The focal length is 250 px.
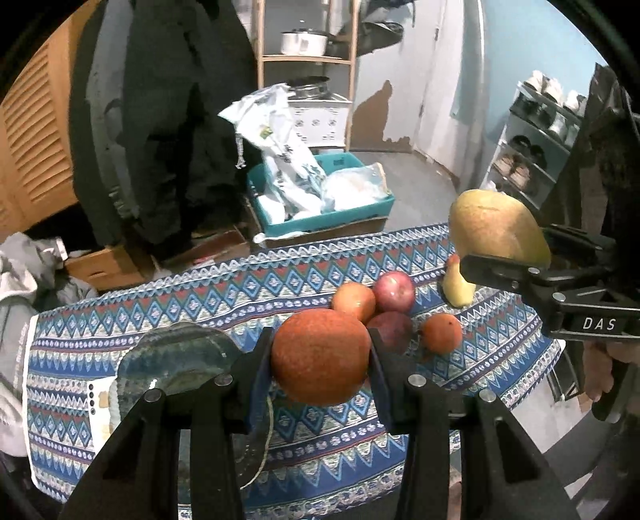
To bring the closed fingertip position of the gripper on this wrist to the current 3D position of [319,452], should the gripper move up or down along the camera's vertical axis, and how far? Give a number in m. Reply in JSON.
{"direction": "down", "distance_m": 0.175}

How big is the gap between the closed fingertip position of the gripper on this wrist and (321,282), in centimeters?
27.3

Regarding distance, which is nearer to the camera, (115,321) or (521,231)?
(521,231)

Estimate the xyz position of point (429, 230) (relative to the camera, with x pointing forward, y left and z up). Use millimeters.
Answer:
(495, -244, 86)

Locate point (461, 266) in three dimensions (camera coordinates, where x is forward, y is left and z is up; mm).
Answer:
(126, -84, 2)

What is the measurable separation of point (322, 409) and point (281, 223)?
37.4cm

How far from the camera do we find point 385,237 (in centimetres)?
46.1

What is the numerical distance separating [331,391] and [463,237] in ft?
0.382

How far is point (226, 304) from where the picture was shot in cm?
35.9

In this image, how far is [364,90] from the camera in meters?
1.278

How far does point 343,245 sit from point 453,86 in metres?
1.676

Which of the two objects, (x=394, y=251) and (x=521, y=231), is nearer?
(x=521, y=231)

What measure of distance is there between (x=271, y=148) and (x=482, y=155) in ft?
4.543

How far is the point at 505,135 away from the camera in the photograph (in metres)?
0.790

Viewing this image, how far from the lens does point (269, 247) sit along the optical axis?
55.0 cm

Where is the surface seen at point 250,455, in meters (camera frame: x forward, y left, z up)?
(0.207, 0.075, -0.205)

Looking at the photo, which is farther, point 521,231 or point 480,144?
point 480,144

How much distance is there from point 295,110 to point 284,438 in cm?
75.9

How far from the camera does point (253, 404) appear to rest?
0.068 meters

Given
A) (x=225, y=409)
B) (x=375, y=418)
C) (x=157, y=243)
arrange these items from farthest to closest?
(x=157, y=243)
(x=375, y=418)
(x=225, y=409)

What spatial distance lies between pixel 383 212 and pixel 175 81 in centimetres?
59.6

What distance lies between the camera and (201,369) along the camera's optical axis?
289 mm

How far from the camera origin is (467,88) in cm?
107.4

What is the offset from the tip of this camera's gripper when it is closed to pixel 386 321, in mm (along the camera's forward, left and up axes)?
(175, -89, -32)

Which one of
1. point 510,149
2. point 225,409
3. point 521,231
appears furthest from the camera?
point 510,149

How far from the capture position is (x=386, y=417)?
66 mm

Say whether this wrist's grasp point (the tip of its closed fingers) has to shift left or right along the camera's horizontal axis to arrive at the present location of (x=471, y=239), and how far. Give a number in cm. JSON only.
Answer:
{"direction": "right", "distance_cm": 9.2}
